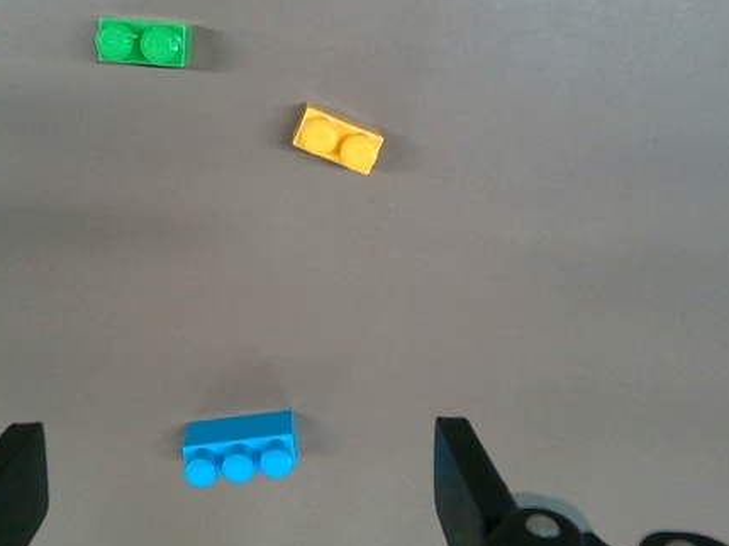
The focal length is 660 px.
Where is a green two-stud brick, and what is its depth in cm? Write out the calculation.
Position in the image: (141, 41)
Edges: (97, 38), (190, 45)
Size in the image = √((190 - 97)² + (45 - 38)²) = 93 px
Actual size ≈ 6.5 cm
Distance = focal length · actual size / size in the image = 660 · 6.5 / 93 = 46.1 cm
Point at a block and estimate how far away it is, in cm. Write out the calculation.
Position in the image: (233, 448)
Edges: (184, 457), (295, 442)
Size in the image = √((295 - 184)² + (457 - 442)²) = 112 px
Actual size ≈ 9.4 cm
Distance = focal length · actual size / size in the image = 660 · 9.4 / 112 = 55.4 cm
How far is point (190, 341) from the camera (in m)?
0.571
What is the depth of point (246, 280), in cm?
55.8
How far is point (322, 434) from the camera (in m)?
0.592
